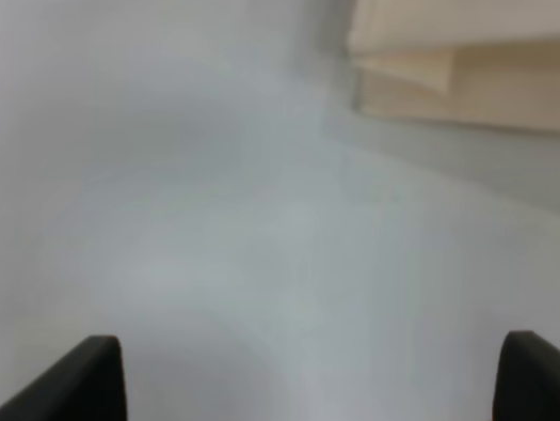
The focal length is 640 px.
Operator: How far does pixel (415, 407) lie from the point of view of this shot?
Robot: 13.2 inches from the camera.
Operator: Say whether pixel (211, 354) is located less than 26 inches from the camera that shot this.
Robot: yes
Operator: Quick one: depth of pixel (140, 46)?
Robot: Roughly 16.5 inches.
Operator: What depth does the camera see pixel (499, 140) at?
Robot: About 15.5 inches.
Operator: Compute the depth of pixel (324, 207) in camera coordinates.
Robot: Depth: 14.9 inches.
